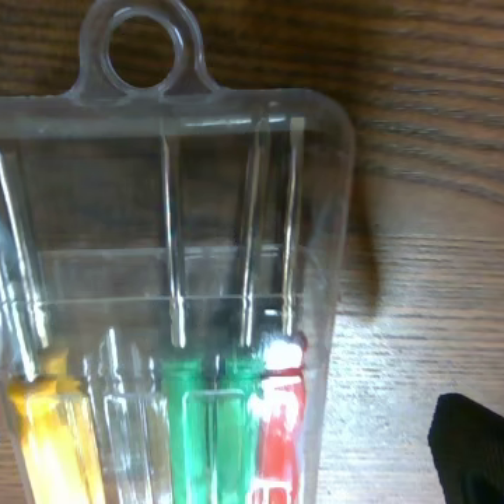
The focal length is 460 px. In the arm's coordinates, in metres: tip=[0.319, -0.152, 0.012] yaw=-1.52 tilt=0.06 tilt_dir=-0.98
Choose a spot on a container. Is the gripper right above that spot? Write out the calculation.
Container: pixel (147, 202)
Spot straight below the gripper: (207, 387)
Gap right in the image ≈ -0.012 m
Gap up in the image ≈ 0.041 m
Image right, in the arm's axes = (cos(yaw), sin(yaw)) = (cos(-1.52), sin(-1.52)) = (0.051, -0.999)
Image up, in the arm's axes = (-sin(yaw), cos(yaw)) = (0.999, 0.051)
Move = gap right × image right + gap up × image up = -0.012 × (0.051, -0.999) + 0.041 × (0.999, 0.051) = (0.040, 0.014) m
New position = tip + move = (0.319, -0.152) + (0.040, 0.014) = (0.359, -0.138) m
Distance to move = √(0.040² + 0.014²) = 0.042 m
Lined up (within 0.02 m)? 0.042 ≥ 0.02, so no
